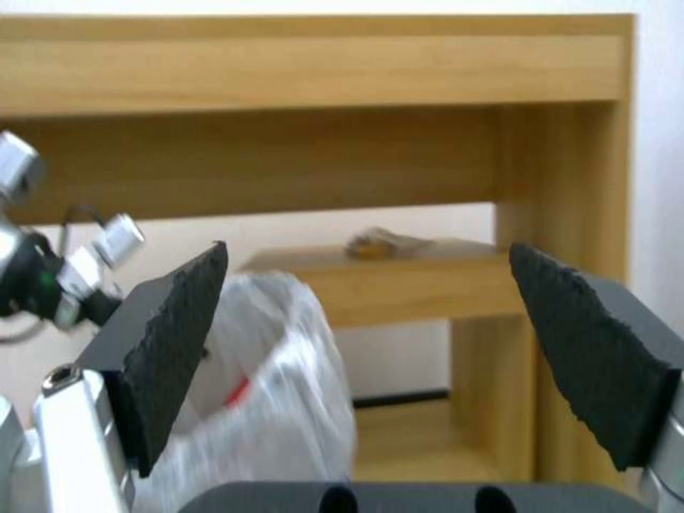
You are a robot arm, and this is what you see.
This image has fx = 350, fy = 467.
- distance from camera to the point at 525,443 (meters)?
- Approximately 0.722 m
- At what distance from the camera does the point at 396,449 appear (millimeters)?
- Approximately 898 mm
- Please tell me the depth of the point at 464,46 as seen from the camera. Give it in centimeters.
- Approximately 51.5 cm
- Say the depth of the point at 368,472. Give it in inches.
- Approximately 32.3 in
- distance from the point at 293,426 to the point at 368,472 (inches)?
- Approximately 27.1 in
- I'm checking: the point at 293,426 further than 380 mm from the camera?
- No
